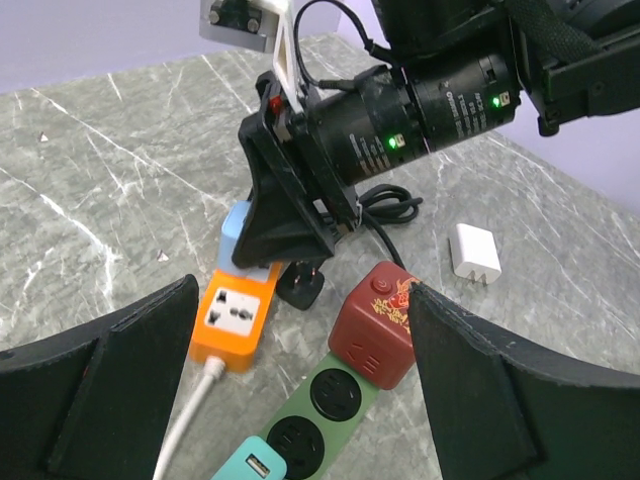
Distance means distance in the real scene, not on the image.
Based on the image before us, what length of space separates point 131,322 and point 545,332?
1.373 ft

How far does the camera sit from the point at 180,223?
374mm

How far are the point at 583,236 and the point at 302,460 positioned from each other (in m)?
0.505

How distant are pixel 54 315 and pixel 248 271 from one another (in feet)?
0.473

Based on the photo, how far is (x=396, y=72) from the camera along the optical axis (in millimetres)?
222

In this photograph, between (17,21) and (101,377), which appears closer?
(101,377)

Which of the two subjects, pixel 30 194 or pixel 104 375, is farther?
pixel 30 194

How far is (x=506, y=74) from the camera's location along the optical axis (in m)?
0.205

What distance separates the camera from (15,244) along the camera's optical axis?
1.033 ft

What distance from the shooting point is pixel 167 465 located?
24.2 centimetres

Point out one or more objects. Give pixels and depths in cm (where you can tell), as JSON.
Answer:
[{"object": "green power strip", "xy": [334, 402], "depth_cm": 26.6}, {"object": "blue plug", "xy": [241, 222]}, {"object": "dark red cube adapter", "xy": [374, 321], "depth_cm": 24.2}, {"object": "orange strip", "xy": [233, 321], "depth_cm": 28.6}, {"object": "teal USB adapter", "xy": [248, 468], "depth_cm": 18.6}]

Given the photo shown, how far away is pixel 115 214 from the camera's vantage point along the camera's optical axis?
36.1cm

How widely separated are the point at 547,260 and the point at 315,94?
1.266ft

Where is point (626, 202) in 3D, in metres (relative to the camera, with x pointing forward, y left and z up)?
(0.655, -0.510, 0.062)

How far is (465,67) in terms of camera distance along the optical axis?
0.683ft

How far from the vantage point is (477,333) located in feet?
0.306

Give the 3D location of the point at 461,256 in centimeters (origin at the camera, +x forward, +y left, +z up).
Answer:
(41.6, -14.9, -1.7)

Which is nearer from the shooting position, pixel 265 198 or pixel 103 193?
pixel 265 198
